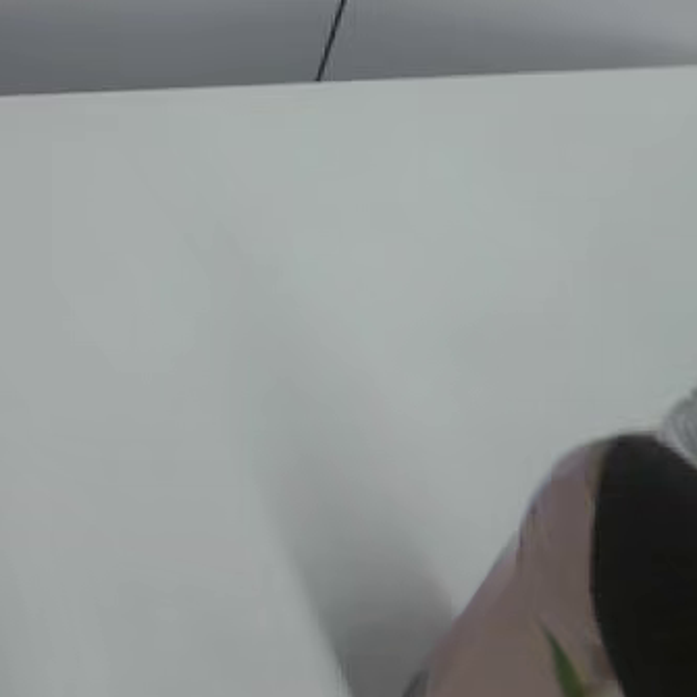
How much reach is still needed along the approach axis to get level with the bottle at column 523, row 625 (mm)?
Answer: Only counting the approach direction, the bottle at column 523, row 625 is forward of the fingertip plane by 138 mm.
By how much, and which way, is the bottle at column 523, row 625 off to the side of the gripper (mm)?
Answer: Centering the tool tip on the bottle at column 523, row 625 calls for a sideways translation of 75 mm right.
Homework: given the wrist camera view, must the robot's hand move up or down to point directly at the bottle at column 523, row 625?
Answer: The gripper, to aim squarely at the bottle at column 523, row 625, must move in the image down.
